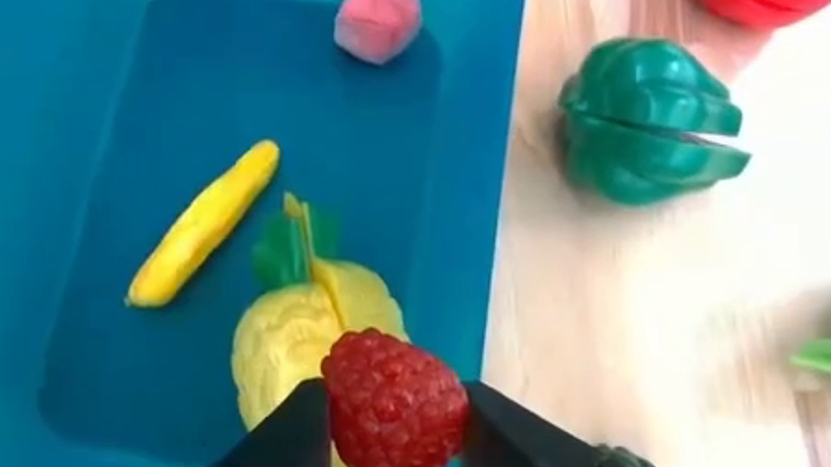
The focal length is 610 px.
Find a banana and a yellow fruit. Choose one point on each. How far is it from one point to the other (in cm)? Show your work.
Banana: pixel (203, 223), depth: about 18.0 cm
Yellow fruit: pixel (301, 349), depth: about 14.6 cm
Offset in the image plane: about 4.7 cm
Depth offset = 18.0 - 14.6 = 3.4 cm
Distance = sqrt(offset in the image plane^2 + depth offset^2) = sqrt(4.7^2 + 3.4^2) = 5.8 cm
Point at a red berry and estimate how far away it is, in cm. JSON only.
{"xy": [392, 408], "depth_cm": 9.6}
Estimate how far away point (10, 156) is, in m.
0.156
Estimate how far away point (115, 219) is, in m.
0.192
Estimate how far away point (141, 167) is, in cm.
19.6
